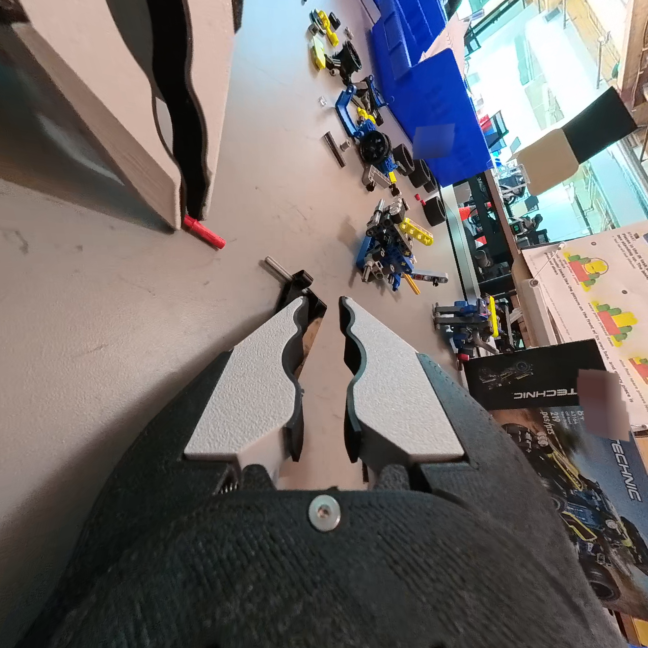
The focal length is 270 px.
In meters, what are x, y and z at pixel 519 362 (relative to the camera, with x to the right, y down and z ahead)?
(0.245, 0.049, 0.340)

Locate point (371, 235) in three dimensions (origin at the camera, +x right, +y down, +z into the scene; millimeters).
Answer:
(39, -73, 226)

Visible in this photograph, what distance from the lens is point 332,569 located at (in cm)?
4.3

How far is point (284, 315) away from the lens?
0.375ft

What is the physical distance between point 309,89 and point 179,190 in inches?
8.87

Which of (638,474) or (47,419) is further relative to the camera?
(638,474)

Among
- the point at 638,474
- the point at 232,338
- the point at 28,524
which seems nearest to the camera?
the point at 28,524

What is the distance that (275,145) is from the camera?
0.621ft

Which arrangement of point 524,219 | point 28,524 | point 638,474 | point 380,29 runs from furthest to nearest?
point 524,219
point 380,29
point 638,474
point 28,524

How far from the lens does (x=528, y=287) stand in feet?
1.373

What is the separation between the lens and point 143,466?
0.061 meters

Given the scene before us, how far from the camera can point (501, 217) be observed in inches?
64.37

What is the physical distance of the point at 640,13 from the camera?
13.748ft

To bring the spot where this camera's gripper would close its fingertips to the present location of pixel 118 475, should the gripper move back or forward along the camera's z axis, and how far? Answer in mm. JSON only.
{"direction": "back", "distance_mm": 94}

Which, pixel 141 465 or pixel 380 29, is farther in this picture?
pixel 380 29

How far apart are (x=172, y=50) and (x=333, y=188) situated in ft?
0.546

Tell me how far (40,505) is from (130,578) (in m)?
0.054

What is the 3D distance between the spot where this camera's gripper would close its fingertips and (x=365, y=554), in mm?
120

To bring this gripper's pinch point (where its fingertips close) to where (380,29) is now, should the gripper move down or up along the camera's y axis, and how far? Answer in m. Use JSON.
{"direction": "up", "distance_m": 0.488}

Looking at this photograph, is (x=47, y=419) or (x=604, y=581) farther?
(x=604, y=581)

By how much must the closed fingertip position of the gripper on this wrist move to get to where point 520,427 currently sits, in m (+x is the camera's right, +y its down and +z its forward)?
(0.236, 0.139, 0.174)

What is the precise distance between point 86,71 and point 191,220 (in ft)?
0.185

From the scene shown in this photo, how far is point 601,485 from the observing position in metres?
0.277

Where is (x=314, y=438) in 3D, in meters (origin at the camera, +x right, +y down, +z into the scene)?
(-0.005, 0.062, 0.148)

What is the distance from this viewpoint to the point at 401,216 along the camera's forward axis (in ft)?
0.695

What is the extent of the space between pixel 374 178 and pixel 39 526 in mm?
356

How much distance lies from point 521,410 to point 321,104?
40.3 centimetres
